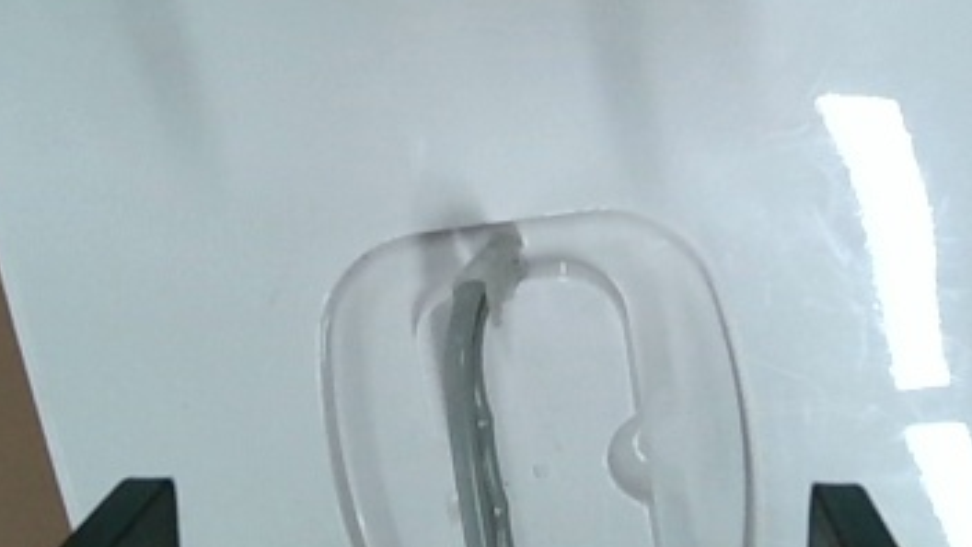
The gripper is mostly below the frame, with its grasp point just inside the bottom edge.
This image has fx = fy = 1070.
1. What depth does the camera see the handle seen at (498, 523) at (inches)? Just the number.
9.7
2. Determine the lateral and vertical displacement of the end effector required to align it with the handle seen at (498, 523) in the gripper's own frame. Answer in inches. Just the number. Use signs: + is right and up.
[-0.2, -1.3]
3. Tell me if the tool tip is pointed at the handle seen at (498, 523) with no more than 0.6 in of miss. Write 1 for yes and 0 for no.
0
